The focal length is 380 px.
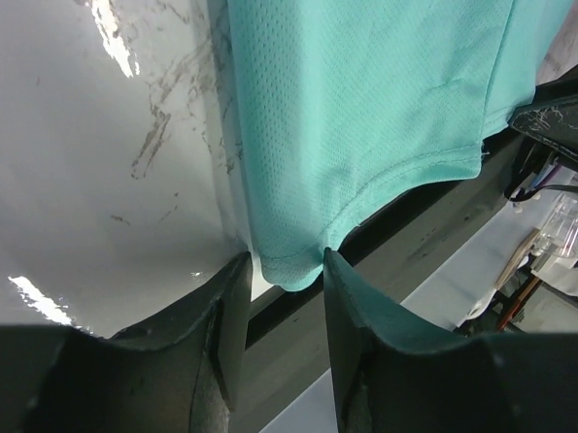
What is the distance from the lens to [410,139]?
171 millimetres

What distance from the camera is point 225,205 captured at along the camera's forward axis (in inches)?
4.97

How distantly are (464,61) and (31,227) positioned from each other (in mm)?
169

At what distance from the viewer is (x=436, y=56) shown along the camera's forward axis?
151 mm

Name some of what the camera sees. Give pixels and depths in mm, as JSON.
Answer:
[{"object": "table", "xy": [89, 172], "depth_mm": 89}, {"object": "teal t-shirt", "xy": [359, 94], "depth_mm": 134}]

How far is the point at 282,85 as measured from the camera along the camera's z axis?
103 millimetres

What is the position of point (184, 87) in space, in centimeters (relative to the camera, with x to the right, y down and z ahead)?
(-2.6, -3.2, 9.3)

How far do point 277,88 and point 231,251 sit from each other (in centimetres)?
6.5

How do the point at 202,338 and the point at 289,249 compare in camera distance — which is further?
the point at 289,249

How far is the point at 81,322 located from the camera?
0.369ft

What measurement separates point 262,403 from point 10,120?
0.224 metres

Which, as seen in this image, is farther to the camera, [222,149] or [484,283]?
[484,283]

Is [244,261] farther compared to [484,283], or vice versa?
[484,283]

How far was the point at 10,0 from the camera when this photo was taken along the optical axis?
0.063m

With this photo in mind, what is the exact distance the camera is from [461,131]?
182 millimetres

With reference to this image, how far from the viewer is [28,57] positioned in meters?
0.069

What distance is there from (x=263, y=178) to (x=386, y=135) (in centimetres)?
6.5

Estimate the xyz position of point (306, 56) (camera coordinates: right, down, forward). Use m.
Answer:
(0.005, -0.043, 0.102)
